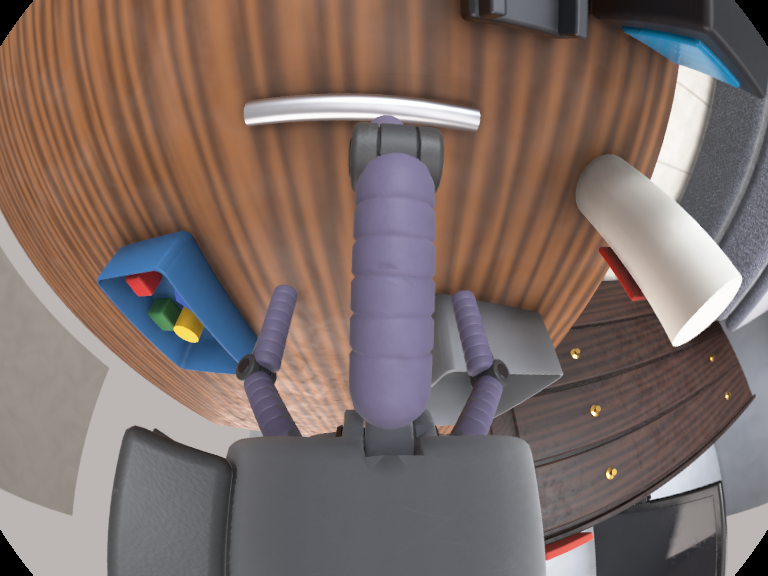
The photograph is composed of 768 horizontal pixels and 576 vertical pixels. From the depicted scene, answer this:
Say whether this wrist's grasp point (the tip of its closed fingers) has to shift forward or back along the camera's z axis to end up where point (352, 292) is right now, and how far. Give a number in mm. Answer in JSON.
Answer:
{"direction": "back", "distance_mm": 87}

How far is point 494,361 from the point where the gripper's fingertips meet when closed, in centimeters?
7.6

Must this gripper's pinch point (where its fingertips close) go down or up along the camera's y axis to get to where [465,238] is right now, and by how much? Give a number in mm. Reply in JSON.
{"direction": "up", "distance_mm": 22}

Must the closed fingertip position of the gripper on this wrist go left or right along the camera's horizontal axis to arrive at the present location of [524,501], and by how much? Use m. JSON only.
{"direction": "right", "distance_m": 0.028}

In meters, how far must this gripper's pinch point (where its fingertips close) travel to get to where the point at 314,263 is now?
0.106

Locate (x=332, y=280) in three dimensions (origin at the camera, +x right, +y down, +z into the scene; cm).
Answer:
(-4.5, -0.7, 23.5)

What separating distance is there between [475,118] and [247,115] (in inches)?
4.92

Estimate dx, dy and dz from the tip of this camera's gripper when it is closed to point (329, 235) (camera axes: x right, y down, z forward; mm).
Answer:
(-38, -23, 70)

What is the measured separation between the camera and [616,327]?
1111mm

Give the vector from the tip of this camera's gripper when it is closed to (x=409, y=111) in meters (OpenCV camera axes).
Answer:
(0.016, -0.075, -0.008)

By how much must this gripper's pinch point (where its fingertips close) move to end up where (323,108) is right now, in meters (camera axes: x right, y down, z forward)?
(-0.029, -0.077, -0.011)

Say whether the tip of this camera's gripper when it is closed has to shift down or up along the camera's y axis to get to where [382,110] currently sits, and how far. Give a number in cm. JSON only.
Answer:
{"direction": "up", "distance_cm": 7.5}

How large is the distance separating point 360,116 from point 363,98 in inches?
0.40

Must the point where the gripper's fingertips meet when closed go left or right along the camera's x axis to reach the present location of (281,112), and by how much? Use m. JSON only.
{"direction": "left", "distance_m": 0.052}

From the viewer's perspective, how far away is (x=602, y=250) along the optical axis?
0.496ft

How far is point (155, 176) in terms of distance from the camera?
5.81 inches

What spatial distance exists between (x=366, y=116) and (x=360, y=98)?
1.1 cm

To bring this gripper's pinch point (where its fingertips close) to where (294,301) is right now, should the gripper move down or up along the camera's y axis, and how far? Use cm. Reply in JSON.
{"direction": "down", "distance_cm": 2.4}

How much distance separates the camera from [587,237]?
7.76 inches

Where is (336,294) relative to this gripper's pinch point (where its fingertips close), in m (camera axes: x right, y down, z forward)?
(-0.041, 0.023, 0.119)
